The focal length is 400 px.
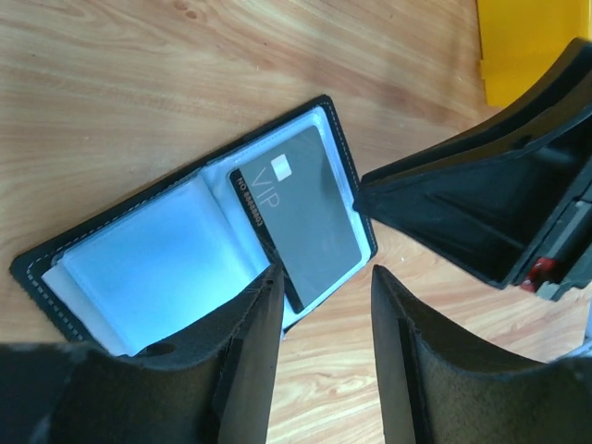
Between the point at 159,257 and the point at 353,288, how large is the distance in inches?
5.10

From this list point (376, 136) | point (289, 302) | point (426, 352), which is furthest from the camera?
point (376, 136)

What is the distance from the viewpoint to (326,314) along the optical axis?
0.24 metres

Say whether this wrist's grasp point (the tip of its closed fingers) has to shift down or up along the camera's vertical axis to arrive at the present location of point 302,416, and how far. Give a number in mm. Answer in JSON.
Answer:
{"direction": "down", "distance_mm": 100}

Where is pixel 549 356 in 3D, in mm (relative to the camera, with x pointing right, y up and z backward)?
(348, -185, -515)

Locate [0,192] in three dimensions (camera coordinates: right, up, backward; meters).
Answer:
(-0.097, 0.010, -0.139)

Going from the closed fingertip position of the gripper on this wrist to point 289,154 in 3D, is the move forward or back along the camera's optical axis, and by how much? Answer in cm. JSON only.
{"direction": "forward", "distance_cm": 4.4}

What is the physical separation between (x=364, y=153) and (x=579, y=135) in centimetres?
12.0

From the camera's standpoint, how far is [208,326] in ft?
0.30

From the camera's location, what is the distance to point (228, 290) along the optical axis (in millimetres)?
185

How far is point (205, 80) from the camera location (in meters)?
0.17

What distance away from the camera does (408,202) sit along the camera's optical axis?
7.06 inches

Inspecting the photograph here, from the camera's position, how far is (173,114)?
0.553ft

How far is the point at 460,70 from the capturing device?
0.28 metres

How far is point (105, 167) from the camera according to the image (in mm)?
157

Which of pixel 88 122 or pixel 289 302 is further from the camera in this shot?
pixel 289 302

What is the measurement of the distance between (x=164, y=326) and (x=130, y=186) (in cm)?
5.8

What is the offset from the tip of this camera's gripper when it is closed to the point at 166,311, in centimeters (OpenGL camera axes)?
(-6.4, -1.8, -2.0)

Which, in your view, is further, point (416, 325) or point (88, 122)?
point (88, 122)

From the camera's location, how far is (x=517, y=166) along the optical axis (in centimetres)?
15.0

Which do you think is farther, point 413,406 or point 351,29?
point 351,29

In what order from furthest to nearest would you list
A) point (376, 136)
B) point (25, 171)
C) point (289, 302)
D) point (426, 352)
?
point (376, 136) > point (289, 302) > point (25, 171) > point (426, 352)

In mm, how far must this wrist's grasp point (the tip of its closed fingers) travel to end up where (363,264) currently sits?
95

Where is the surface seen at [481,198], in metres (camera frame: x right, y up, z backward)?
(0.078, 0.010, -0.163)

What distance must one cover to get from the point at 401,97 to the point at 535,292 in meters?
0.15

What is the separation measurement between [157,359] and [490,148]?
0.473 ft

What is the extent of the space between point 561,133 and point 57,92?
176mm
